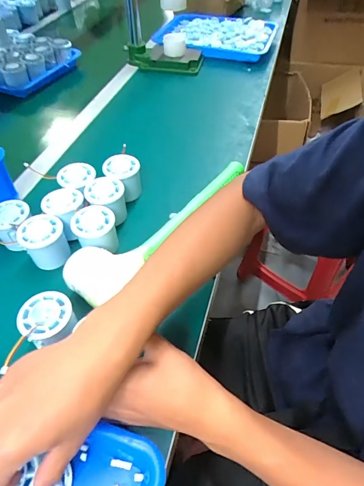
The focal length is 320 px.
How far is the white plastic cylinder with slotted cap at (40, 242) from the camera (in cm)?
44.7
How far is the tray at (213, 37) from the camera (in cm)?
97.8
